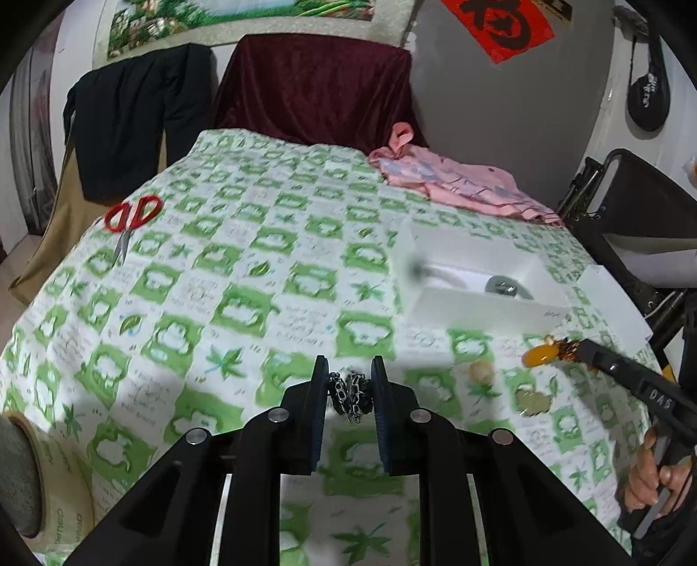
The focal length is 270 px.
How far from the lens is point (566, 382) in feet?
0.632

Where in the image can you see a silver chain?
[349, 395]

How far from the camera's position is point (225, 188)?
34.7cm

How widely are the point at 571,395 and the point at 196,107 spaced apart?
0.960 metres

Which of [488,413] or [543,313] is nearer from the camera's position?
[488,413]

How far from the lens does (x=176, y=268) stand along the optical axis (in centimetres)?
21.2

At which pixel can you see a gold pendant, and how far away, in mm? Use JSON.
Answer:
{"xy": [534, 402], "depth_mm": 173}

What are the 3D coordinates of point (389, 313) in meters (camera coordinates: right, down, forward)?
(0.034, 0.025, 0.221)

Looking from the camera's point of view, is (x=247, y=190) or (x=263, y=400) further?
(x=247, y=190)

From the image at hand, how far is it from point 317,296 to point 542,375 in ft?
0.734

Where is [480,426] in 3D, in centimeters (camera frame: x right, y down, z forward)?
(9.3, 10.0, 15.5)

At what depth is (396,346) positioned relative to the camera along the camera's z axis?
0.197m

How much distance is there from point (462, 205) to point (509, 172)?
56.3 cm

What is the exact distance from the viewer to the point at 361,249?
28.3cm

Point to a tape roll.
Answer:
[37, 481]

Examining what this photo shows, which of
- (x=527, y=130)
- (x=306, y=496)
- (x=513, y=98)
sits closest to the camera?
(x=306, y=496)

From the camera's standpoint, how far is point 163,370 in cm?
14.2

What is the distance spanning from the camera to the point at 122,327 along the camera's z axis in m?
0.154

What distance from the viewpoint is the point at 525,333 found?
0.770 feet

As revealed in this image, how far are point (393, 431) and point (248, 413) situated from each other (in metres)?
0.108
